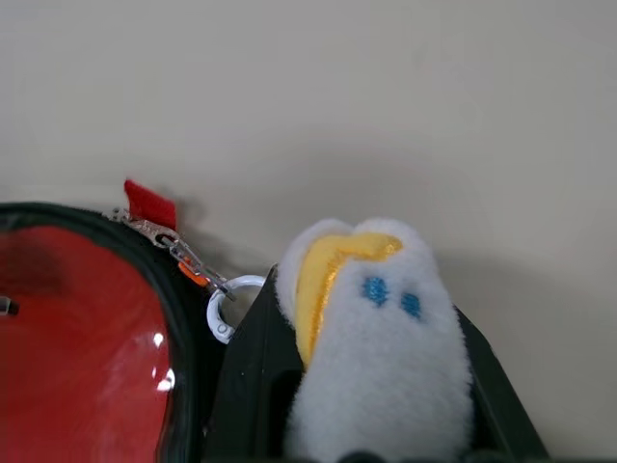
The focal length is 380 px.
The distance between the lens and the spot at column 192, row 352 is 0.10 m.
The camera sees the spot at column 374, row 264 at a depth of 0.07 m.
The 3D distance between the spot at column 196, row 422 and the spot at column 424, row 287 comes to 0.07 m.
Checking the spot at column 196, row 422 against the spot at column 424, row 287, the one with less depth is the spot at column 424, row 287.
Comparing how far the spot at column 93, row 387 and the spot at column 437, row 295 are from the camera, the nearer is the spot at column 437, row 295.
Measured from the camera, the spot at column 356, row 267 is 0.07 m away.
